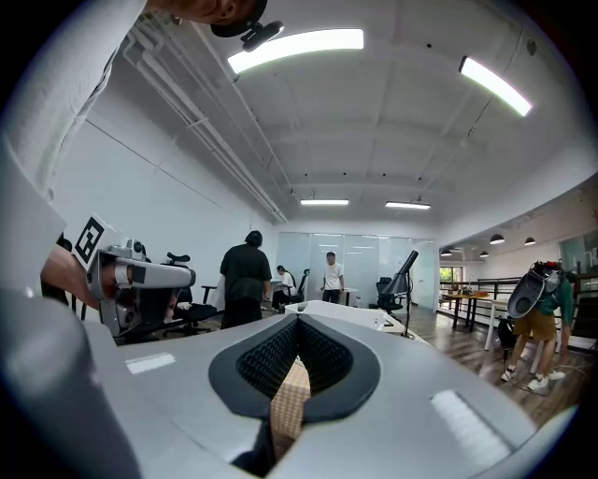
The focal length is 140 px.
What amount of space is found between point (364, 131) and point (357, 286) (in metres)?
3.867

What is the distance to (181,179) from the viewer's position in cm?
175.5

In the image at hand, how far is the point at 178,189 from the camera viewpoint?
1.727 m

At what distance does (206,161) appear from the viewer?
219.4 cm

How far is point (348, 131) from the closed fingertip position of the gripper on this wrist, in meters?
3.103

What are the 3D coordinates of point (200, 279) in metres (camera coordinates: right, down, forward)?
(-1.684, 0.650, 2.086)

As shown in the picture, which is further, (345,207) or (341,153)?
(345,207)

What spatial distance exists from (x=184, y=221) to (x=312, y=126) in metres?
2.847

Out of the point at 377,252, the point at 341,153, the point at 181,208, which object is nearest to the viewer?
the point at 181,208

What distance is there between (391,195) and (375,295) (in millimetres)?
3112

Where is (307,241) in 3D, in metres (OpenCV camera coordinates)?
(0.290, 0.022, 4.595)

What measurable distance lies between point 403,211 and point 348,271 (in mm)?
2716

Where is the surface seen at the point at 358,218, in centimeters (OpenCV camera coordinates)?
(193.4, -74.1, 437.2)

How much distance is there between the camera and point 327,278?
10.263ft

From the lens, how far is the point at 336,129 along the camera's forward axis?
2.223 m

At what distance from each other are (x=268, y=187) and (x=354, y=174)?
2.502m

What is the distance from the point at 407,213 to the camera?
3959mm

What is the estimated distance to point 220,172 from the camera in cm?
257.1

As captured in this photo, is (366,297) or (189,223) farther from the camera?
(366,297)

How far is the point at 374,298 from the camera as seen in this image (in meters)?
3.686

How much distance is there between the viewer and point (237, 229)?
10.166 feet

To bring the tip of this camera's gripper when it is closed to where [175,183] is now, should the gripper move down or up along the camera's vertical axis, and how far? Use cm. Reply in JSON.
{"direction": "up", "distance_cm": 92.9}

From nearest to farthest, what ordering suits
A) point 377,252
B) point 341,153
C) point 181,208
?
1. point 181,208
2. point 341,153
3. point 377,252

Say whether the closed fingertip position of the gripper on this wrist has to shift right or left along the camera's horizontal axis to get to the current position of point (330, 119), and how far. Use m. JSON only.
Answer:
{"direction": "right", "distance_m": 0.583}

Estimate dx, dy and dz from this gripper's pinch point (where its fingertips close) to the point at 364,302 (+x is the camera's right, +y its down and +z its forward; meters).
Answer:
(1.933, 1.745, 3.618)

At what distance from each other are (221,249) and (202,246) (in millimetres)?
468
